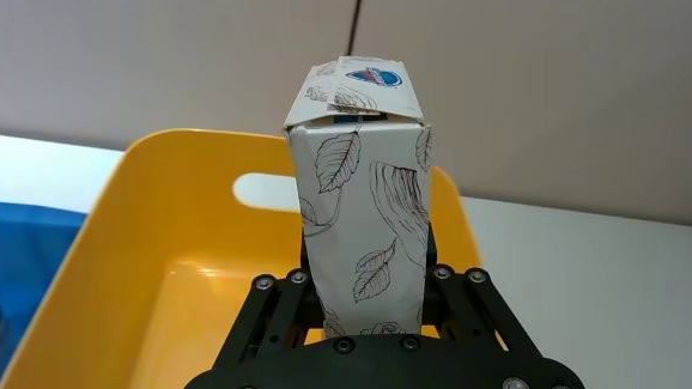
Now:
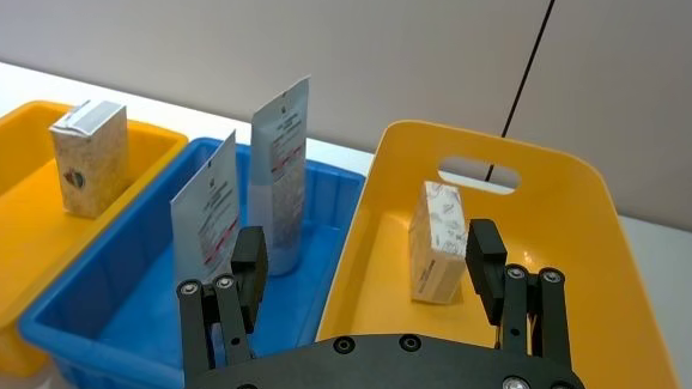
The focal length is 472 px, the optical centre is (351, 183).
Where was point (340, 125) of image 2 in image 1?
[114, 125]
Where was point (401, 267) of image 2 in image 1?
[193, 344]
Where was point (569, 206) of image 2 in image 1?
hidden
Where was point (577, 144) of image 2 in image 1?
[429, 124]
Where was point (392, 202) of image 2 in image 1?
[179, 242]
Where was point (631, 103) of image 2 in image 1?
[487, 70]
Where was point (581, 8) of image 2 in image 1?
out of view
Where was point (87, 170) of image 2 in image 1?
out of view
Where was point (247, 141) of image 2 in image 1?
out of view
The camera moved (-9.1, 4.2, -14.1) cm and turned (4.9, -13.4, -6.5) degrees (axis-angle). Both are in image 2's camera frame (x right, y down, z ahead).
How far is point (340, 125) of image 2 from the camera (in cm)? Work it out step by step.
Match in image 1: (114, 125)
Lens distortion: small
With the camera's turn undone = (114, 125) rotated by (-4.9, 13.4, 6.5) degrees = (246, 151)
Parallax in x = 246 - 340 = -94 px
Pixels from centre = 246 - 351 = -105 px
Depth = (focal length × move right - pixels from centre × move ahead) / parallax = (472 × (-9.1) - (-105) × (-14.1)) / (-94) = (-4295.2 - 1480.5) / (-94) = -5775.7 / (-94) = 61.4 cm
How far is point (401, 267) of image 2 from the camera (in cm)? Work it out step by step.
Match in image 1: (193, 344)
Lens distortion: small
With the camera's turn undone = (193, 344) rotated by (-4.9, 13.4, 6.5) degrees = (287, 368)
Parallax in x = 287 - 401 = -114 px
Pixels from centre = 287 - 351 = -64 px
Depth = (focal length × move right - pixels from centre × move ahead) / parallax = (472 × (-9.1) - (-64) × (-14.1)) / (-114) = (-4295.2 - 902.4) / (-114) = -5197.6 / (-114) = 45.6 cm
